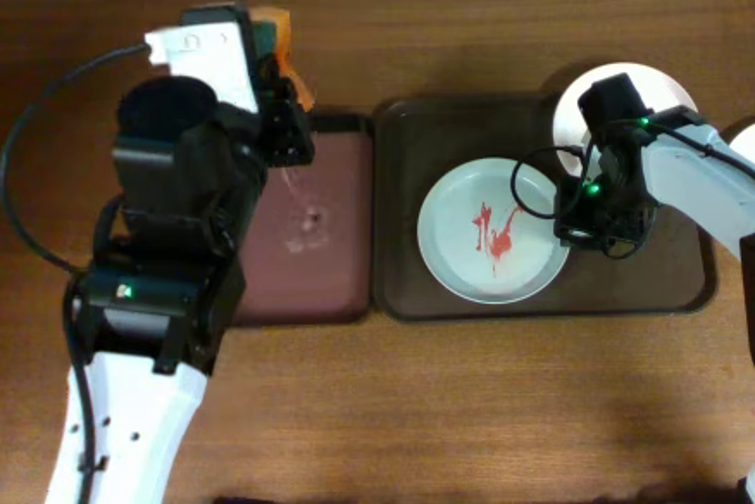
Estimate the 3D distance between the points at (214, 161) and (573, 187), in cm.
45.6
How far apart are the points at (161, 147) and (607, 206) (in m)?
0.48
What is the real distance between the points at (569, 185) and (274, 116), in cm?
37.3
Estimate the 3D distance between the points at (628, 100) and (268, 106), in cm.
35.8
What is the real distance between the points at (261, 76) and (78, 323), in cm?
22.4
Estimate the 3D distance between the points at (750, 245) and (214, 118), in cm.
34.0
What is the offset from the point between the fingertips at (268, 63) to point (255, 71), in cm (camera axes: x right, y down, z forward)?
0.7, 1.6, -5.8
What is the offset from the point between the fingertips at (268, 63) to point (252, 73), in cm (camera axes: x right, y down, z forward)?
0.5, 1.8, -6.2
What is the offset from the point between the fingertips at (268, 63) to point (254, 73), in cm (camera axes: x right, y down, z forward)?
0.7, 1.8, -6.3
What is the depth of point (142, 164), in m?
0.45
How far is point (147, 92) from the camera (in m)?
0.48
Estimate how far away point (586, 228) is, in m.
0.84
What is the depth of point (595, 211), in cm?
82.2
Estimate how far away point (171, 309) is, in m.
0.45
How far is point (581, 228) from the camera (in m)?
0.83
